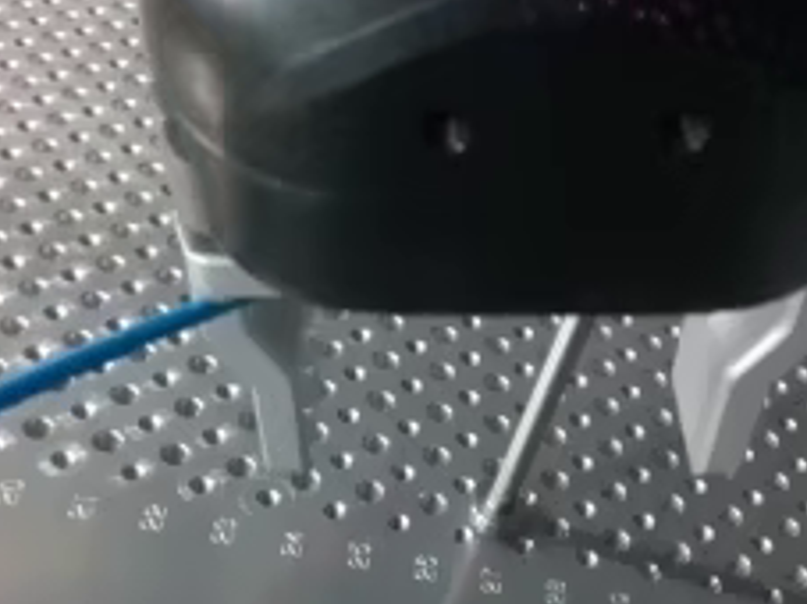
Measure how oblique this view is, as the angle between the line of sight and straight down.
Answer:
Approx. 52 deg.
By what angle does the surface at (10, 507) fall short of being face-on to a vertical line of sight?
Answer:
Approx. 2 deg.
